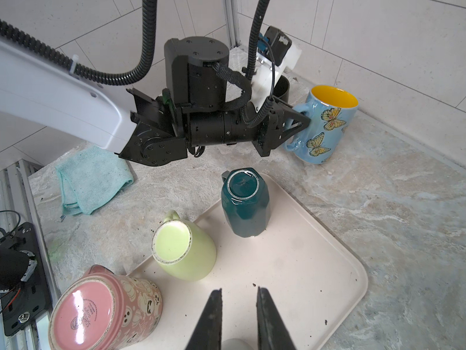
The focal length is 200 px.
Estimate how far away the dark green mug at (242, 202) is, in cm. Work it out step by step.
Actual size: about 7.1 cm
Opposite edges: (222, 206), (269, 199)
Size in the image = sqrt((269 - 222)^2 + (206 - 199)^2) = 48 px
Distance = focal length * actual size / size in the image = 200 * 7.1 / 48 = 29.6 cm
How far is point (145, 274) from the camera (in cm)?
35.4
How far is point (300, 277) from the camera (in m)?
0.322
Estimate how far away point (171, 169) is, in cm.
45.9
